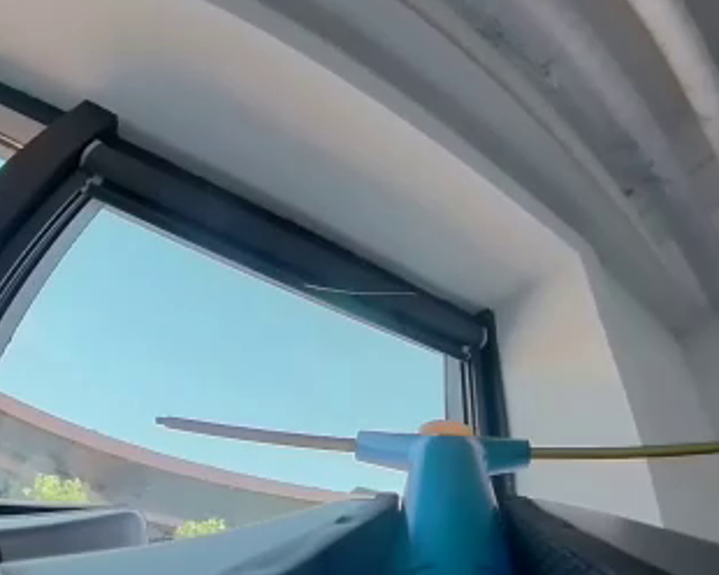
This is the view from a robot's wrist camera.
### Say which is nearer to the lens: the point at <277, 536> or the point at <599, 427>.
The point at <277, 536> is the nearer one.

### Work out how far the point at <191, 353> is from the camera's viewpoint. (in mm)
Roughly 657 millimeters from the viewpoint.

### Is the camera closer to the point at <483, 511> than to the point at <643, 226>?
Yes

### How far away from the viewer does the point at <534, 56> sit (mm)?
I'd estimate 563 millimeters.

